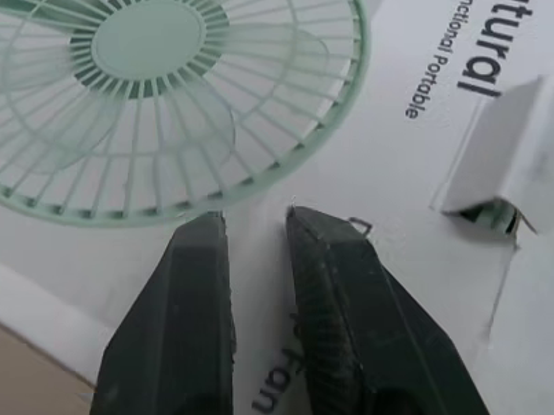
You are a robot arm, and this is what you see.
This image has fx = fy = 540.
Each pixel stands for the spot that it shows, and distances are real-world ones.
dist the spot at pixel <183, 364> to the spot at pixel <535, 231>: 6.9cm
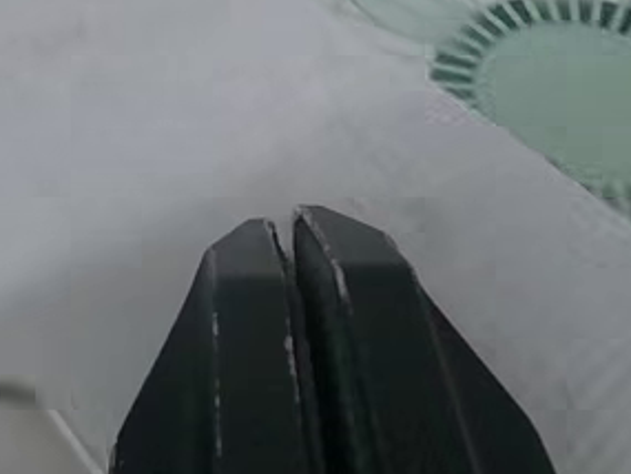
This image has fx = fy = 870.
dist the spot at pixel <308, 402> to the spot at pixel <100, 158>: 5.5cm
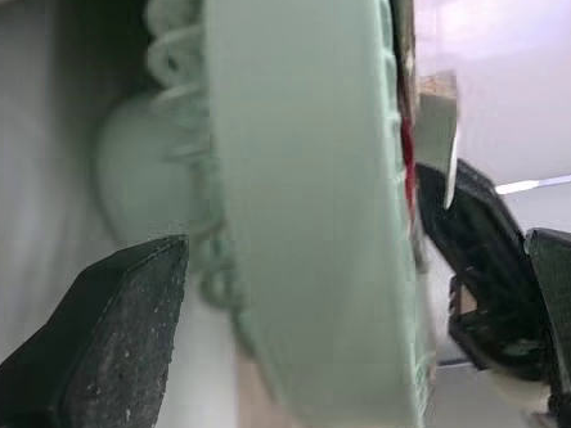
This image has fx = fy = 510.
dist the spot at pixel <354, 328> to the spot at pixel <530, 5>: 83.9cm
